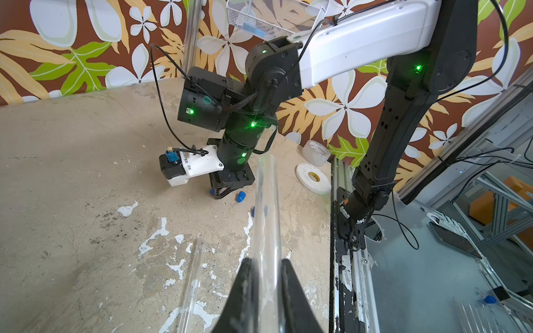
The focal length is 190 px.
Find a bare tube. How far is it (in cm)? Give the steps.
Pixel: (265, 234)
Edges: (250, 244), (279, 243)
Size in the image = sqrt((279 - 250)**2 + (244 - 243)**2) = 29 px
Real size ~ 1.5 cm
Distance = focal length * real size / size in the image = 190 * 1.5 / 29 = 9.8 cm
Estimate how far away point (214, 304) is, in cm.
26.4
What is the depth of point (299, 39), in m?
0.233
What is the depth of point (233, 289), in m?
0.073
